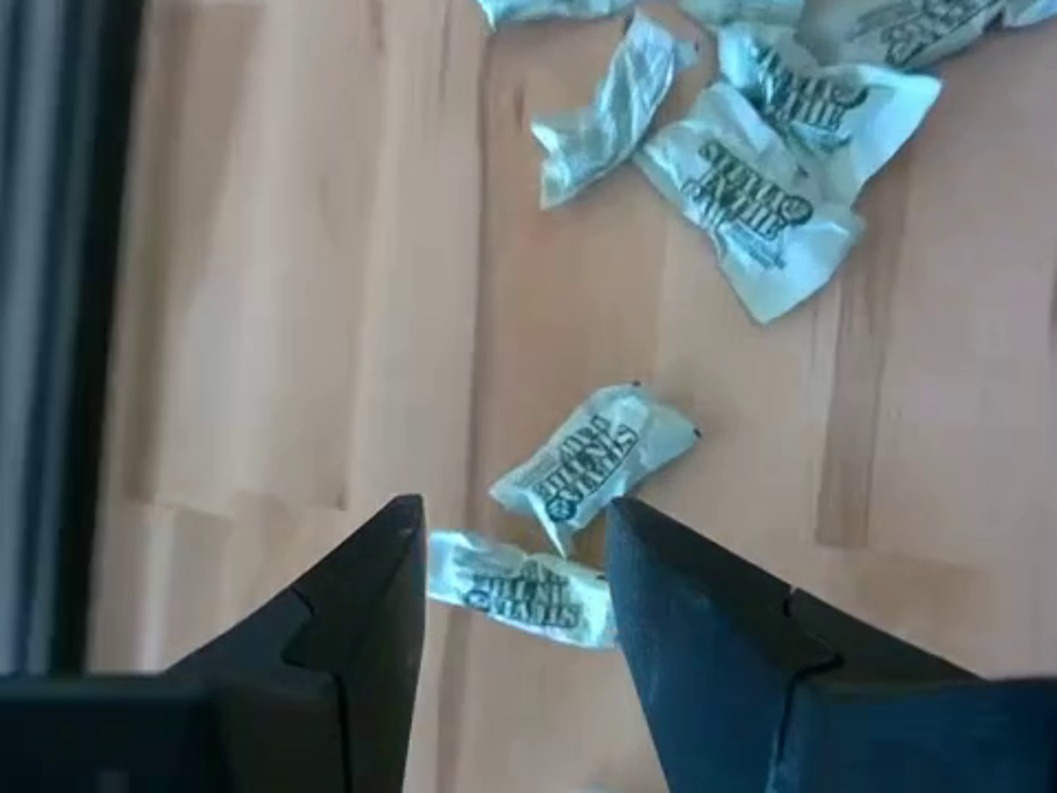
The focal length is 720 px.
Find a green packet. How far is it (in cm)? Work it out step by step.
Pixel: (718, 164)
Edges: (678, 122), (822, 286)
Span in pixels = sqrt((822 - 678)**2 + (286 - 122)**2) = 218 px
Actual span ~ 5.5 cm
Distance = focal length * actual span / span in pixels = 720 * 5.5 / 218 = 18.2 cm
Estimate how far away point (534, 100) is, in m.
0.202
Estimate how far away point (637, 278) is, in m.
0.193
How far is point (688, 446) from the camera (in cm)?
18.3
